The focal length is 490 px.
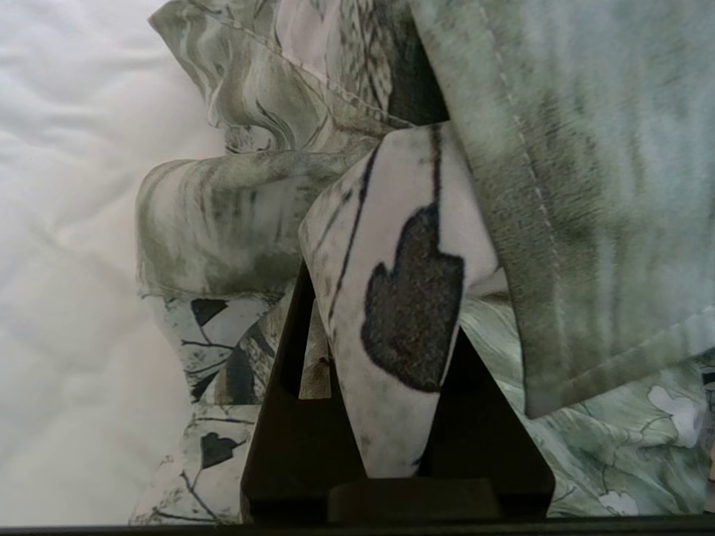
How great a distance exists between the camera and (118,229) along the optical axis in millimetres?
276

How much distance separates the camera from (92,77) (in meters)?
0.30

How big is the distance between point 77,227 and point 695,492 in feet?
1.36

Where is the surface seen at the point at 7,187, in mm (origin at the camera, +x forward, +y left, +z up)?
(263, 202, 47)

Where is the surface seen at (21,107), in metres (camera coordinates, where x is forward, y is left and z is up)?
(0.277, 0.204, 0.098)

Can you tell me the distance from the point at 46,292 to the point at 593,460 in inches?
13.01

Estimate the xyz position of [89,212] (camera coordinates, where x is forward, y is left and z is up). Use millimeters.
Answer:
(273, 158, 33)

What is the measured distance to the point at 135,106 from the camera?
307 mm

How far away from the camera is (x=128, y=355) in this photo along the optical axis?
25.8cm

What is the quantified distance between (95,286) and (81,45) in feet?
0.56

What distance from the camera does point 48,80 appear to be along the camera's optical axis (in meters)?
0.29

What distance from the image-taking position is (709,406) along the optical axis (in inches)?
13.99

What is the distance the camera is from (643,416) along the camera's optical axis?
313 millimetres

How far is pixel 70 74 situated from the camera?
30.1cm

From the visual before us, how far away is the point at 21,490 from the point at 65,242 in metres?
0.13

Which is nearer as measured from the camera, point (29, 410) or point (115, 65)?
point (29, 410)

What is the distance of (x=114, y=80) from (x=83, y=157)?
0.216ft

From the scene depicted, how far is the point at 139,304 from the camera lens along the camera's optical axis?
269 millimetres
